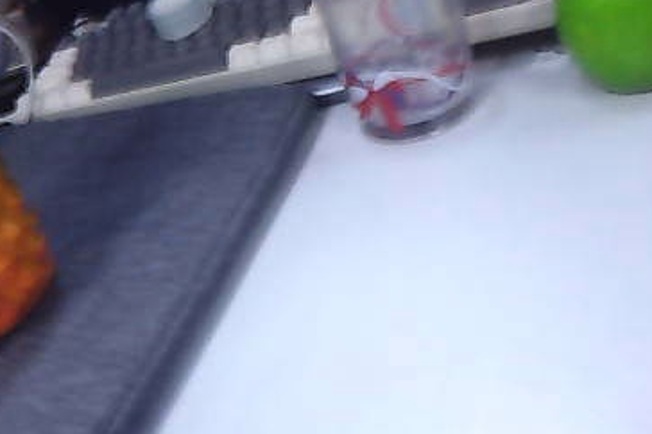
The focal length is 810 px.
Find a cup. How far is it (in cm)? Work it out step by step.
Pixel: (387, 2)
Endpoints: (338, 62), (462, 21)
Span in the image = sqrt((462 - 338)**2 + (62 - 21)**2) = 131 px
Real span ~ 7.0 cm
Depth = focal length * real span / span in the image = 810 * 7.0 / 131 = 43.3 cm
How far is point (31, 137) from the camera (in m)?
0.597
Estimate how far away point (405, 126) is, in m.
0.454
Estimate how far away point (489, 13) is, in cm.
47.8
